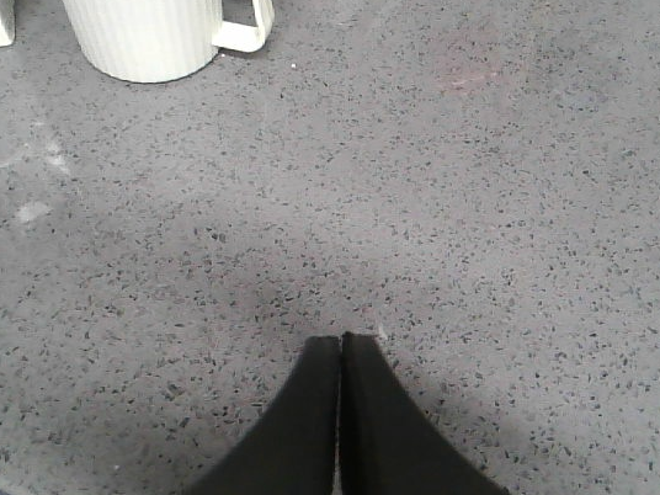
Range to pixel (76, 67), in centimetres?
Around 31.8 centimetres.
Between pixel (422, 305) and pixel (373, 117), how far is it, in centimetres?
Straight line: 11.0 centimetres.
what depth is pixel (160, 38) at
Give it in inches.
Looks like 11.6 inches.
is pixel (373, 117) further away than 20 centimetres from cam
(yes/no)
Yes.
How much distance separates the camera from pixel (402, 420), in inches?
I'd estimate 3.2 inches.
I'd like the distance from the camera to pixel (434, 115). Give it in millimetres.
Approximately 318 millimetres.
